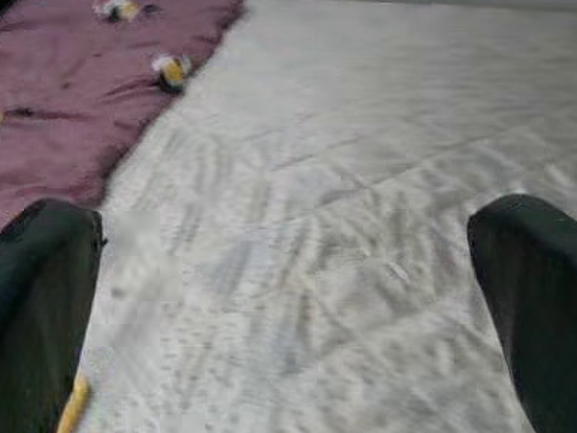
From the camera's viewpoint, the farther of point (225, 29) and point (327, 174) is point (225, 29).
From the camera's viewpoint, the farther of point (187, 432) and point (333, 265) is point (333, 265).
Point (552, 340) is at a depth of three inches.
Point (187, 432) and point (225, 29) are thirty-five inches apart.
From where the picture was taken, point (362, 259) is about twenty-four inches away.
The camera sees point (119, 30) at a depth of forty-one inches.
